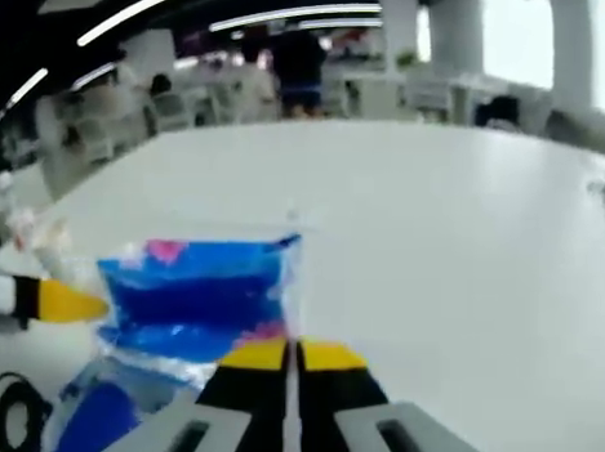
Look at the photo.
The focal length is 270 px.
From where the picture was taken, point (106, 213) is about 17 inches away.
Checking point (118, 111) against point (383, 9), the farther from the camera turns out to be point (383, 9).
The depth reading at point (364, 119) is 107 inches.
